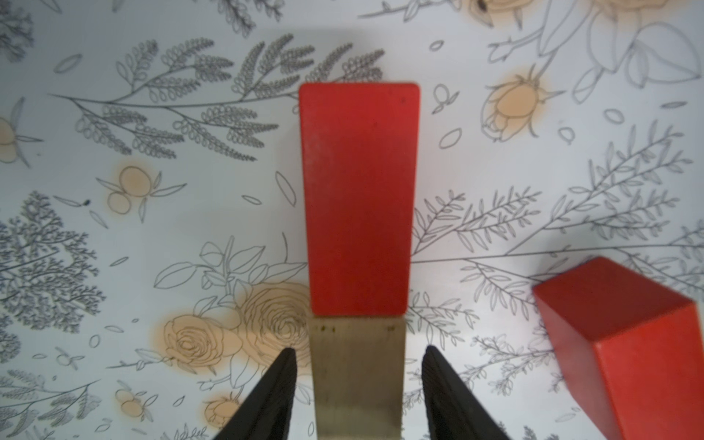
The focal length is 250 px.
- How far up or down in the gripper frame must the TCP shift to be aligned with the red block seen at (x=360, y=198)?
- 6.4 cm up.
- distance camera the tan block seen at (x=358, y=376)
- 7.7 cm.
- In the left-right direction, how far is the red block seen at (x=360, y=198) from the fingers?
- 0.1 cm right.
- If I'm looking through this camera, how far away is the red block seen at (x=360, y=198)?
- 6.3 cm.
